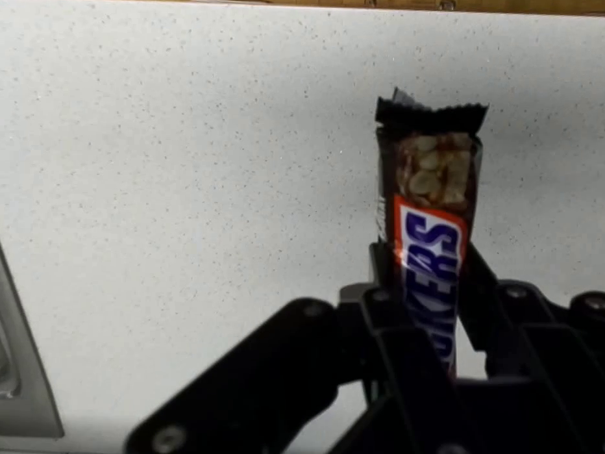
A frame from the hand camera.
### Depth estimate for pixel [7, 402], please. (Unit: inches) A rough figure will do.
Around 28 in.

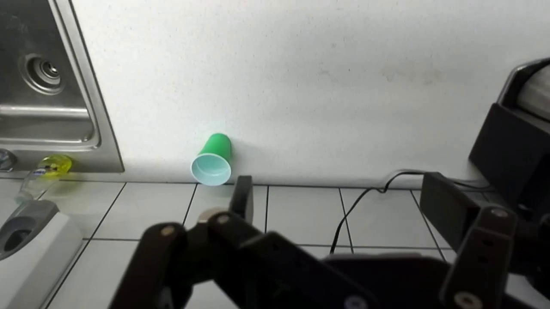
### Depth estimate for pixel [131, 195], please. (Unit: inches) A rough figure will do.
Around 33 in.

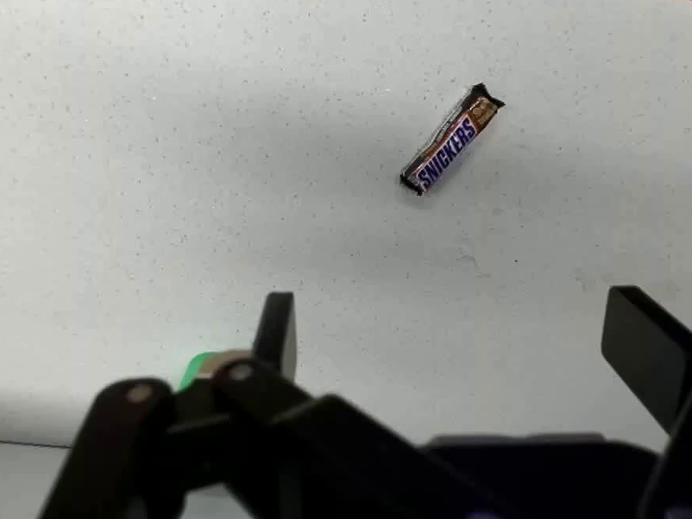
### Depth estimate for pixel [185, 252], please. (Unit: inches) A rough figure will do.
Around 24 in.

